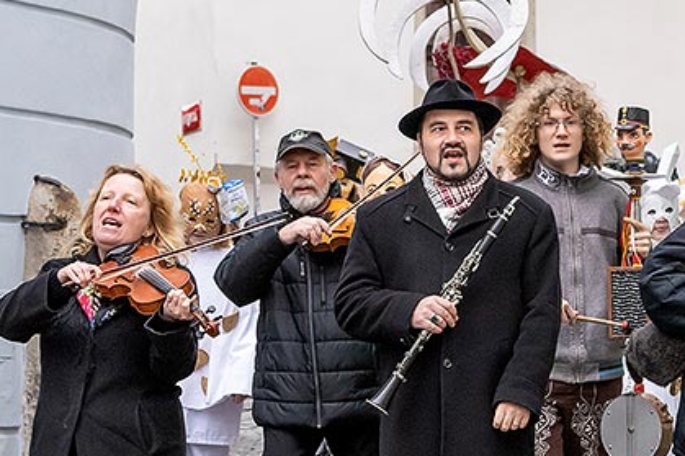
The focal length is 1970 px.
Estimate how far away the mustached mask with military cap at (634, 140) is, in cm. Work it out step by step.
Edges: (628, 106), (642, 174)
Real size: about 27.9 cm
Apparent size = sqrt((642 - 628)^2 + (174 - 106)^2) = 69 px
Distance from the camera = focal length * real size / apparent size = 1970 * 27.9 / 69 = 796.6 cm
